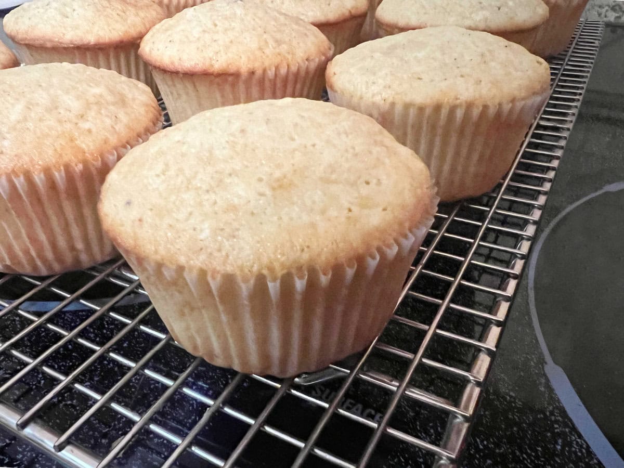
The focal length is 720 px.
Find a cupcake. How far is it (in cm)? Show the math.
Pixel: (271, 231)
Endpoints: (103, 225), (425, 231)
Size in pixels = √((425 − 103)² + (231 − 225)²) = 322 px
Actual size ≈ 7.2 cm
Depth = focal length × actual size ÷ size in pixels = 720 × 7.2 ÷ 322 = 16.1 cm
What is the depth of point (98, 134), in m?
0.193
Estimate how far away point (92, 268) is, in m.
0.206
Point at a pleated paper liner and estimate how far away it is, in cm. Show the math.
Pixel: (283, 308)
Endpoints: (163, 320), (400, 293)
Size in pixels = √((400 − 163)² + (320 − 293)²) = 239 px
Actual size ≈ 5.3 cm
Depth = focal length × actual size ÷ size in pixels = 720 × 5.3 ÷ 239 = 16.0 cm
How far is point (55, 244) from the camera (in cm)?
19.7
